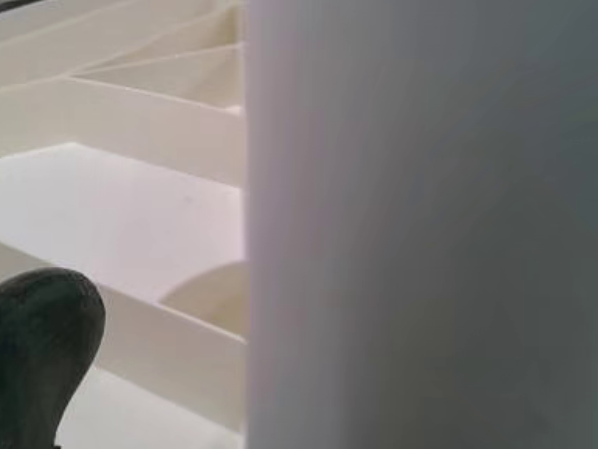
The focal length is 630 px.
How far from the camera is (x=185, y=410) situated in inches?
4.94

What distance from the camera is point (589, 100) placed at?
0.202ft

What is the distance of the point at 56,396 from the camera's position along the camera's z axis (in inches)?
3.03

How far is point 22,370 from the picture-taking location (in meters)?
0.066

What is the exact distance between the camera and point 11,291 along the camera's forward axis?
7.4 centimetres

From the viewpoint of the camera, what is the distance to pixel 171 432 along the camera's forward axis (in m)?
0.120

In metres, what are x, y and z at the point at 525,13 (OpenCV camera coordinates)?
(0.021, -0.020, 0.061)

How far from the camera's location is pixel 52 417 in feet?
0.251

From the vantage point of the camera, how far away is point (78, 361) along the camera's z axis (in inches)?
3.28

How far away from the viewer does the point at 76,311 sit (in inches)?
3.26

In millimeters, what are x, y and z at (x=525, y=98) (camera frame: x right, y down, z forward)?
(21, -12, 63)
